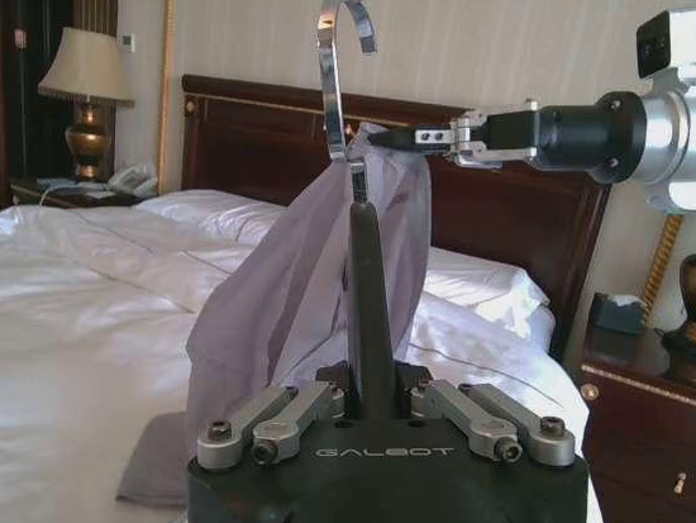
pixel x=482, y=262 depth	1.8 m
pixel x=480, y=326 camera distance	1.2 m
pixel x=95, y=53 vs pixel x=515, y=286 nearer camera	pixel x=515, y=286
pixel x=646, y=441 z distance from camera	1.3 m
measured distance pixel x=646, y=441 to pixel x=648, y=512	0.2 m
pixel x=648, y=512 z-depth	1.4 m
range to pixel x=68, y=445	0.7 m
